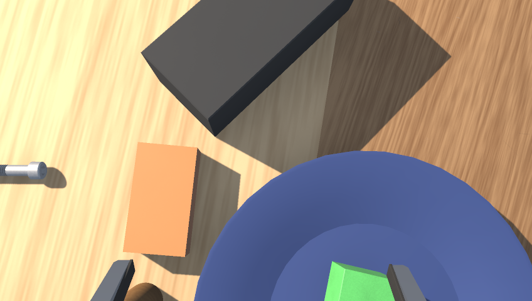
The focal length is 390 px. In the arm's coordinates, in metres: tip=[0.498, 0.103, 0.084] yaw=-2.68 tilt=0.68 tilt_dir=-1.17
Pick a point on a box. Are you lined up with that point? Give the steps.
Box: at (235, 51)
Spot straight below the gripper: (253, 241)
Gap right in the image ~ -0.015 m
Gap up in the image ~ 0.118 m
Image right, in the arm's axes = (cos(yaw), sin(yaw)) = (cos(-2.68), sin(-2.68)) = (-0.895, -0.445)
Image up, in the arm's axes = (-sin(yaw), cos(yaw)) = (0.445, -0.895)
Move = gap right * image right + gap up * image up = -0.015 * (-0.895, -0.445) + 0.118 * (0.445, -0.895) = (0.066, -0.099) m
Goal = tip + move = (0.498, 0.103) + (0.066, -0.099) = (0.564, 0.004) m
Distance to move = sqrt(0.066**2 + (-0.099)**2) = 0.119 m
Lined up (within 0.02 m)? 0.119 >= 0.02, so no
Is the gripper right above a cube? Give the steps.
Cube: at (357, 285)
Spot straight below the gripper: (253, 241)
Gap right in the image ~ 0.064 m
Gap up in the image ~ -0.024 m
Image right, in the arm's axes = (cos(yaw), sin(yaw)) = (cos(-2.68), sin(-2.68)) = (-0.895, -0.445)
Image up, in the arm's axes = (-sin(yaw), cos(yaw)) = (0.445, -0.895)
Move = gap right * image right + gap up * image up = 0.064 * (-0.895, -0.445) + (-0.024) * (0.445, -0.895) = (-0.068, -0.007) m
Goal = tip + move = (0.498, 0.103) + (-0.068, -0.007) = (0.430, 0.096) m
Distance to move = sqrt((-0.068)**2 + (-0.007)**2) = 0.068 m
Lined up (within 0.02 m)? 0.068 >= 0.02, so no
